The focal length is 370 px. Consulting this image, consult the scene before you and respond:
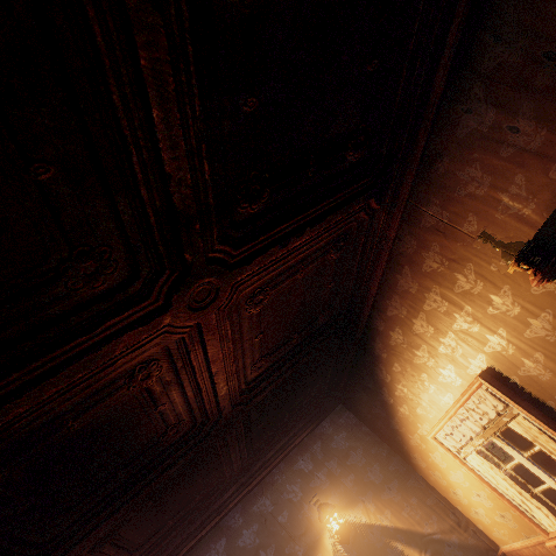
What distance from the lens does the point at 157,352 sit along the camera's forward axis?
2.28 metres

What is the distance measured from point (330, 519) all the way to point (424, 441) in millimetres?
1621

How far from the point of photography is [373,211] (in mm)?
3289

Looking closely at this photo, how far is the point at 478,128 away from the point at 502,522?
4.66 meters

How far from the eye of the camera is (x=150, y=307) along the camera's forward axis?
6.69ft

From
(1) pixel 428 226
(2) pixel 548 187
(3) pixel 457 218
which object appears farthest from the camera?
(1) pixel 428 226

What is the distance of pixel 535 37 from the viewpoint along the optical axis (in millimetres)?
2078

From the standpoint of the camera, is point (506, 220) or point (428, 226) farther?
point (428, 226)

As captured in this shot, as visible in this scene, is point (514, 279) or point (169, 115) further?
point (514, 279)

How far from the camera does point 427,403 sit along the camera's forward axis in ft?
14.0

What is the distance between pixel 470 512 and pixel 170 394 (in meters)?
4.60

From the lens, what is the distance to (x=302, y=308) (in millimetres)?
3366

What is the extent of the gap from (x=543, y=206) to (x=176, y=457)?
3.47 meters

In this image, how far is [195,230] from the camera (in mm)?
1964

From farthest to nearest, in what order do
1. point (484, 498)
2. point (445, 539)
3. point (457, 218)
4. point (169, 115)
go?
point (445, 539), point (484, 498), point (457, 218), point (169, 115)

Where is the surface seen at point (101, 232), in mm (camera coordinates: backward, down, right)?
(-1618, -176, -714)

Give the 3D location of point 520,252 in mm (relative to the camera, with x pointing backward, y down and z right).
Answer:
(-2635, -180, 1786)

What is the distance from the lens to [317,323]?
3.83 meters

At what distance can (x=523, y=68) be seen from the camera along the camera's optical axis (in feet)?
7.13

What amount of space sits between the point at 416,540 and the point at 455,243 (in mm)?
4137

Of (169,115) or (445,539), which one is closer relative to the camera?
(169,115)

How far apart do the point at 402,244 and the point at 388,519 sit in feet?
12.8

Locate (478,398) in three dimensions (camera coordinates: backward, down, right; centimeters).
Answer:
(-350, 121, 202)
